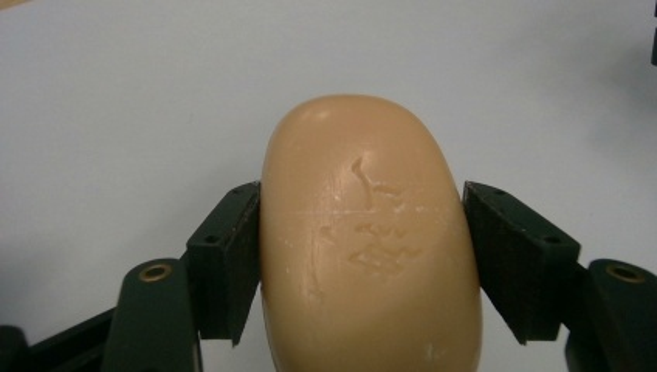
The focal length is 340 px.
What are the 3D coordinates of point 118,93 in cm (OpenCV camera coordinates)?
(-14.5, -6.4, 23.0)

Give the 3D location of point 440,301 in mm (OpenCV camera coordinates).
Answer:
(26, 27, 77)

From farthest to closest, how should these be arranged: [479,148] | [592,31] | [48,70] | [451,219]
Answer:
[592,31], [48,70], [479,148], [451,219]

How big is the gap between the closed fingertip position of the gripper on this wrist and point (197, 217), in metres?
0.109

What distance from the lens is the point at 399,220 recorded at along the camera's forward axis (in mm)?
83

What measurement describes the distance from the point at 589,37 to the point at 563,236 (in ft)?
0.982

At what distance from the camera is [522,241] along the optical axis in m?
0.071

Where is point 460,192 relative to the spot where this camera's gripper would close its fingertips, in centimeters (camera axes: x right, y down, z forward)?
(6.8, -0.4, 8.4)

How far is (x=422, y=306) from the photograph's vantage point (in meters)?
0.076

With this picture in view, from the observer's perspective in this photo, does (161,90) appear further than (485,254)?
Yes

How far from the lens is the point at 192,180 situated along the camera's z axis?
0.196m

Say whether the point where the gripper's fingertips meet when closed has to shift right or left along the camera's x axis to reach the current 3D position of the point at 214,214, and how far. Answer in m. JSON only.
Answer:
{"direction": "left", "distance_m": 0.037}

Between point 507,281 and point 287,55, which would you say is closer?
point 507,281

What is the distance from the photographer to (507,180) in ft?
0.666

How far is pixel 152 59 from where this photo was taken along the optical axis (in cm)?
24.8

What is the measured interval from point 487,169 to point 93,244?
8.94 inches

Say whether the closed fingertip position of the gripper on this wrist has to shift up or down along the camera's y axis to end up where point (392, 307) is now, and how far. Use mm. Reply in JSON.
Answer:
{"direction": "down", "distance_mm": 19}

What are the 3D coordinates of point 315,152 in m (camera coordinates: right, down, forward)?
(-0.004, -0.009, 0.092)

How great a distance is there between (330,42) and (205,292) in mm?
238

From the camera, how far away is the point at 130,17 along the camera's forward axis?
0.273 m

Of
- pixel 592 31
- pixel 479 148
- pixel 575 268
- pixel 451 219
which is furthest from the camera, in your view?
pixel 592 31

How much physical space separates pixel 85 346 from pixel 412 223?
72 millimetres

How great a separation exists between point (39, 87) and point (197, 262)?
251 millimetres

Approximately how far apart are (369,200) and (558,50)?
0.277 m

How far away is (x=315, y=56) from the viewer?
25.5cm

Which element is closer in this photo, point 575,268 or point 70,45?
point 575,268

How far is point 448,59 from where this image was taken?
0.845 ft
